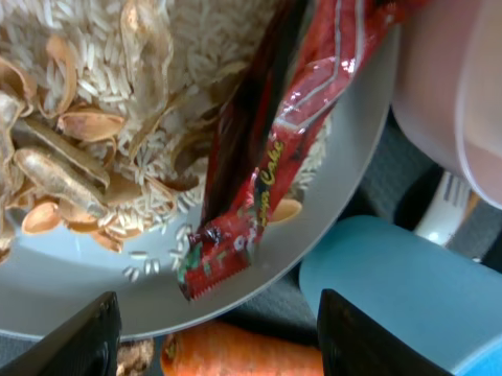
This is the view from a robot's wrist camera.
[request] which way does the plate near (15, 299) need to move to get to the small light-blue cup near (475, 322)? left or right?
[reply] right
[request] Which is it in the photo: is the plate near (15, 299) to the left or to the right of the orange carrot near (214, 349)?
[reply] left
[request] If the gripper moves 0.01 m straight forward, do its fingertips overshoot the position level with the plate near (15, 299)?
[reply] no
[request] To narrow the gap to the orange carrot near (214, 349), which vertical direction should the gripper move in the picture?
[reply] down
